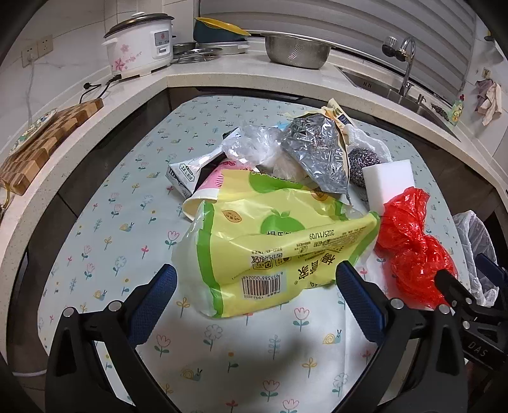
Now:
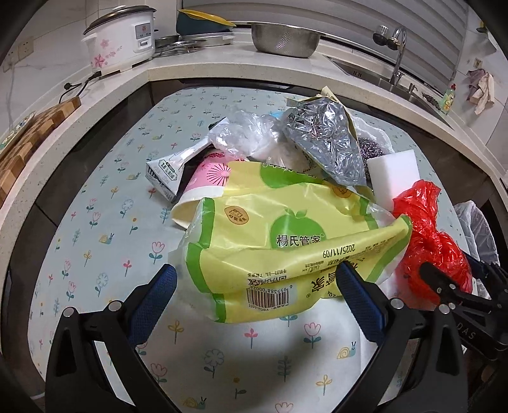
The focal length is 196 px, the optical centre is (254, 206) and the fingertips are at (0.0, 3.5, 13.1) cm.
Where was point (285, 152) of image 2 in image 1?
[288, 160]
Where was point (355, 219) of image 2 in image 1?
[331, 218]
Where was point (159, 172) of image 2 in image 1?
[179, 174]
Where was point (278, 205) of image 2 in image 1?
[265, 207]
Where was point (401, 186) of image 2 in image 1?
[393, 192]
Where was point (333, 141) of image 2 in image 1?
[332, 150]
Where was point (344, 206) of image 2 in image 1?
[321, 208]
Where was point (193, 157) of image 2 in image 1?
[209, 162]
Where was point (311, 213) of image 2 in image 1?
[293, 213]
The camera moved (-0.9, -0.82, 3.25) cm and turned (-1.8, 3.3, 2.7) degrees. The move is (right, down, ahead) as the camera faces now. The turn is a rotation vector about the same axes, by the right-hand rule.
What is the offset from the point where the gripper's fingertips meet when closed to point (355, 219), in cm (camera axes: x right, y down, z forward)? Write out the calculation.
Match in image 1: (331, 218)
Lens distortion: too large to triangulate
Estimated depth ≈ 14.5 cm
Right of the camera ≈ 8.2 cm
Down from the camera ≈ 1.1 cm
Offset = (right, down, depth) - fingertips = (8.2, 1.1, 14.5) - (0.0, 3.5, 13.1) = (8.2, -2.4, 1.4) cm
If I closed now, would that point be between the fingertips? no
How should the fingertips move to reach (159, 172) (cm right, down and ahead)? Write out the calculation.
Match in image 1: (179, 174)
Lens distortion: small
Without the rotation = (179, 174) rotated by (1.8, -3.3, -2.7) degrees = (164, 171)
Parallax in x = 164 - 159 = 5 px, too small to triangulate
Estimated depth ≈ 16.6 cm
Right of the camera ≈ -8.9 cm
Down from the camera ≈ -3.1 cm
Offset = (right, down, depth) - fingertips = (-8.9, -3.1, 16.6) - (0.0, 3.5, 13.1) = (-8.9, -6.6, 3.5) cm
If I closed now, would that point be between the fingertips? no
